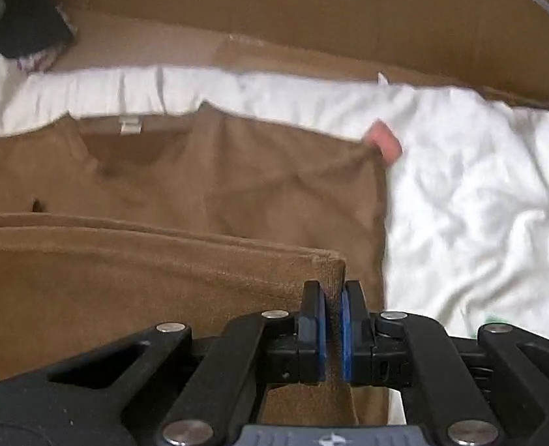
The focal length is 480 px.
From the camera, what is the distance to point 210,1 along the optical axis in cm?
64.4

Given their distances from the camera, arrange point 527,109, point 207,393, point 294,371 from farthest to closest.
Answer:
point 527,109
point 294,371
point 207,393

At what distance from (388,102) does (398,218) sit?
0.151m

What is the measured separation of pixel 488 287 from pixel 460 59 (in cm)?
29.1

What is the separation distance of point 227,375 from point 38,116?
63.2 cm

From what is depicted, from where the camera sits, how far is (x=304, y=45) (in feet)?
2.087

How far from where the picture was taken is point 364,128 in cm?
52.5

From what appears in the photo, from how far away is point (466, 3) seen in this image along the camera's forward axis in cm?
46.5

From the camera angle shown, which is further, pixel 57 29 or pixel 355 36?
pixel 57 29

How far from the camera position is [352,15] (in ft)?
1.833

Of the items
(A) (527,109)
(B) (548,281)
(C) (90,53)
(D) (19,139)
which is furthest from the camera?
(C) (90,53)

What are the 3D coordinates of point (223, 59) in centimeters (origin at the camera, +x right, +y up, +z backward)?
(-7.5, 22.6, -65.0)

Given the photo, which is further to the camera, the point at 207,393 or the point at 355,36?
the point at 355,36

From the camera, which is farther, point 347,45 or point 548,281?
point 347,45

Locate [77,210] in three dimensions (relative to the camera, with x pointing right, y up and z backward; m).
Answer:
(-0.219, 0.010, -0.508)

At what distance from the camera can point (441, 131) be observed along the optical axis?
50.1 cm

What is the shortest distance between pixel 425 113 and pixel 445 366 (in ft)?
1.580

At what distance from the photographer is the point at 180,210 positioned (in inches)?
19.40

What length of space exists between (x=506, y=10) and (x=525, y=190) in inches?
7.84

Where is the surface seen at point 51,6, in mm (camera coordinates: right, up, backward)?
(-401, 362, -723)

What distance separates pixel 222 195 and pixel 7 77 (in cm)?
41.0

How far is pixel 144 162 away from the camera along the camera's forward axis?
1.744 ft

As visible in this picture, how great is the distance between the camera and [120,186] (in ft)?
1.683
